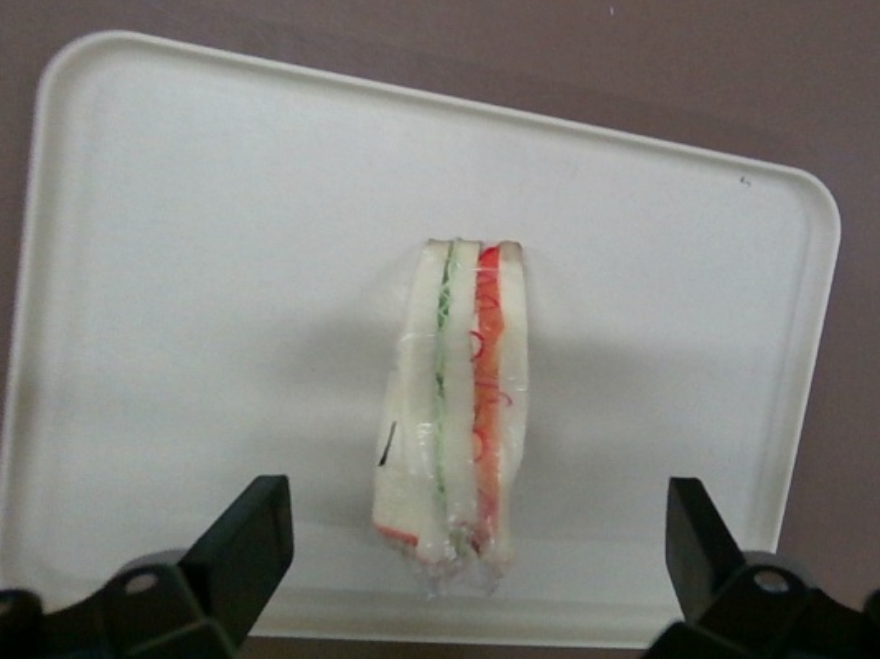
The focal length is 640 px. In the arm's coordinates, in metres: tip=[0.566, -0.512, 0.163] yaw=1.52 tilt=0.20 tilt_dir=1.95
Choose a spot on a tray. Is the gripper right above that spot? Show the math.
Tray: pixel (196, 210)
Where the gripper would land: (459, 400)
Offset right in the picture ~ -0.110 m
Offset up in the picture ~ 0.076 m
Picture right, in the arm's axes = (cos(yaw), sin(yaw)) = (cos(1.52), sin(1.52)) = (0.051, 0.999)
Picture up, in the arm's axes = (-sin(yaw), cos(yaw)) = (-0.999, 0.051)
Move = offset right * picture right + offset up * picture up = -0.110 * (0.051, 0.999) + 0.076 * (-0.999, 0.051) = (-0.082, -0.106) m
Target = tip + move = (0.566, -0.512) + (-0.082, -0.106) = (0.484, -0.618) m
Length of the move = sqrt((-0.082)**2 + (-0.106)**2) = 0.134 m
Lined up (within 0.02 m)? 0.134 >= 0.02, so no
